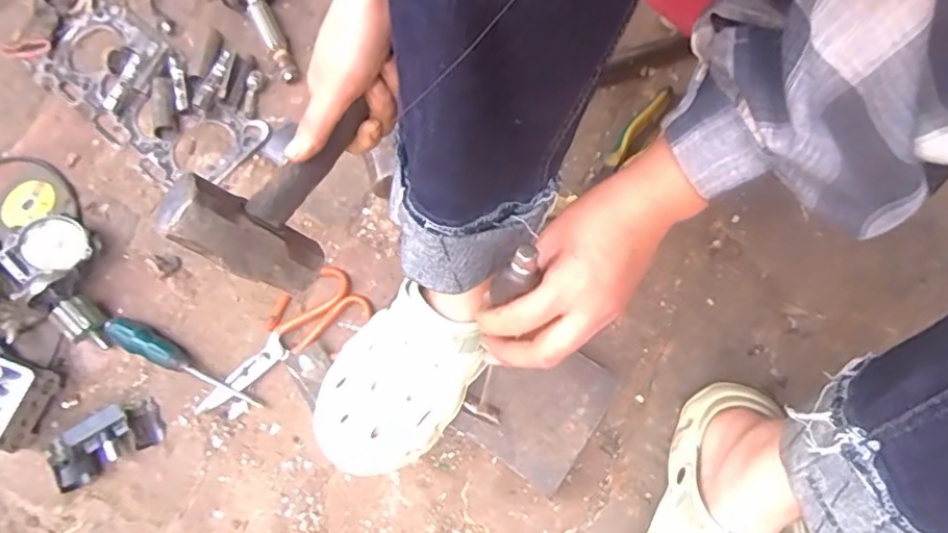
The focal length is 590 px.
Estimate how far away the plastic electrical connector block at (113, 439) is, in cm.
58.7
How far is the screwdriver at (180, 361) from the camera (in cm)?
59.9
